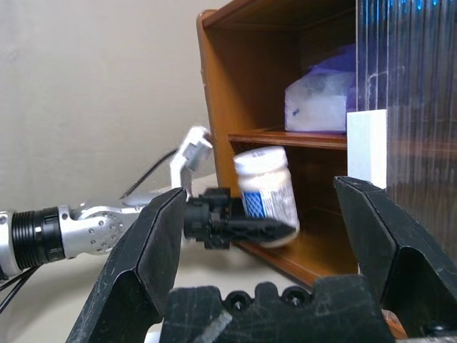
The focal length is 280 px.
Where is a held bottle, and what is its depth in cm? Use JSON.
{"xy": [265, 190], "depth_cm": 27.5}
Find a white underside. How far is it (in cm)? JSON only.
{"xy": [320, 92], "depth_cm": 26.3}
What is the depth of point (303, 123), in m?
0.277
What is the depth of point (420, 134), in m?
0.178
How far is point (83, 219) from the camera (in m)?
0.272
